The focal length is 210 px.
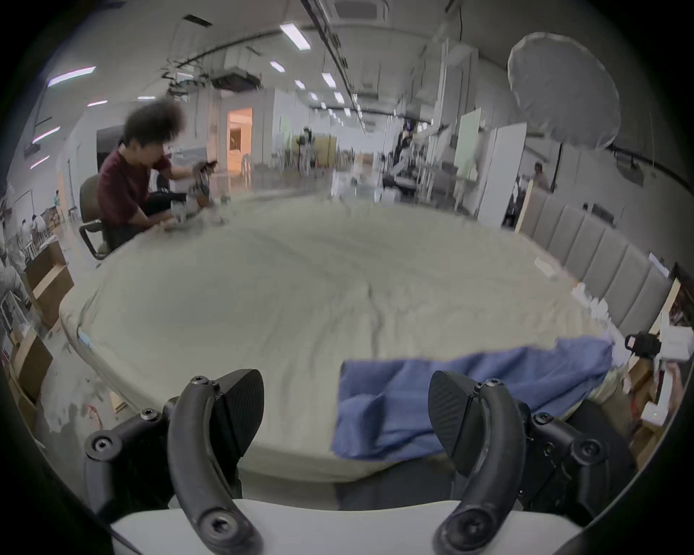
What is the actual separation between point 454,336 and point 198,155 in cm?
288.5

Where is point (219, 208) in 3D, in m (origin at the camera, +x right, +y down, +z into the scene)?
(-0.561, -0.307, 0.761)

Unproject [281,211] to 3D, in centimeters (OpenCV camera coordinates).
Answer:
(-25.1, -25.7, 74.0)

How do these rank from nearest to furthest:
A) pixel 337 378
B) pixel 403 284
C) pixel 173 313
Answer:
pixel 337 378 → pixel 173 313 → pixel 403 284

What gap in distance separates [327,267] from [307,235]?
0.178 metres

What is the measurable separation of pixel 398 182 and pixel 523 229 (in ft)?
10.083

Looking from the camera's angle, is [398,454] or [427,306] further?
[427,306]

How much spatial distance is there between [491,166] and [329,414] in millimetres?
4057

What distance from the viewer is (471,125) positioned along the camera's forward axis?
288.6 cm

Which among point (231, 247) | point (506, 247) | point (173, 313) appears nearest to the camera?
point (173, 313)

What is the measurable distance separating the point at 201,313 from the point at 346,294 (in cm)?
26.3

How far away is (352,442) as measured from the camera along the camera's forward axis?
0.547 feet

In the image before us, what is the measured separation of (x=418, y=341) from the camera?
11.81 inches

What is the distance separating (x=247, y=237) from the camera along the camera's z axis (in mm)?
533

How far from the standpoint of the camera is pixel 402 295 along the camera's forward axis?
15.40 inches

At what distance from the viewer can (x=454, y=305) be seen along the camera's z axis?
0.382 m

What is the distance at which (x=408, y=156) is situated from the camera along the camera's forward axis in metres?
3.538

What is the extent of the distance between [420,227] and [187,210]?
959 millimetres

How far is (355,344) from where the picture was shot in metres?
0.286

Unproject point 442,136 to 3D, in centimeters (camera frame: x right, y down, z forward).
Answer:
(266.0, -395.9, 446.1)

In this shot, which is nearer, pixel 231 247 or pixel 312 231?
pixel 231 247

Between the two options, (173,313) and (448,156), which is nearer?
(173,313)

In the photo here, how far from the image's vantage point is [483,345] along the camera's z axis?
0.973 ft
